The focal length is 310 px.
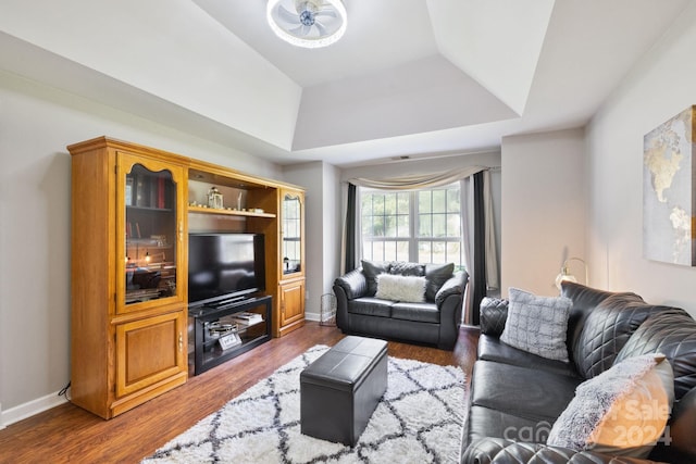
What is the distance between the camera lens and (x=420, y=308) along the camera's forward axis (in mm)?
3533

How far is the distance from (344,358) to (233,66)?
2616mm

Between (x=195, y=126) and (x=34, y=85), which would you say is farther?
(x=195, y=126)

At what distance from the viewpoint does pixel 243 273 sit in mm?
3629

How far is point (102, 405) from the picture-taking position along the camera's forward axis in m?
2.18

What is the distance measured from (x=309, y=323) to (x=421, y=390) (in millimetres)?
2341

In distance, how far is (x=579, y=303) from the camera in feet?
7.02

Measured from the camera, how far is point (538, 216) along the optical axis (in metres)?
3.34

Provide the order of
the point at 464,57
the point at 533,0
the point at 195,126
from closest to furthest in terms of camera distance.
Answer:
1. the point at 533,0
2. the point at 464,57
3. the point at 195,126

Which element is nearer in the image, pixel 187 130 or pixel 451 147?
pixel 187 130

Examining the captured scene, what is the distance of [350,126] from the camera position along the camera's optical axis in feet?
11.6

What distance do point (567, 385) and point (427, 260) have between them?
3.01 metres

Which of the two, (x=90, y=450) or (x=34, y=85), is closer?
(x=90, y=450)

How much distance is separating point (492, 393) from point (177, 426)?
2.00 meters

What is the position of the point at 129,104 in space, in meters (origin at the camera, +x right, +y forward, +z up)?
(-1.82, 2.59, 1.06)

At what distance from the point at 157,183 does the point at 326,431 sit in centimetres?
227

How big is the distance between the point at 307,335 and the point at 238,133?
2522 mm

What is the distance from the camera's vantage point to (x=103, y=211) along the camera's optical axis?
7.25 ft

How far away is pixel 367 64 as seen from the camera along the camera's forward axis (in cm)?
303

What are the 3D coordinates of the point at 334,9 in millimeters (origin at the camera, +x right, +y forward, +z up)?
(-90, 2053, 1473)

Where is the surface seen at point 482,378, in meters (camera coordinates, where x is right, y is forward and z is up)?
(0.77, 1.77, -0.84)

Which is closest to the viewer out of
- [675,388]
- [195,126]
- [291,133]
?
[675,388]

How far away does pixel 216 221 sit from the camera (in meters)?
3.70
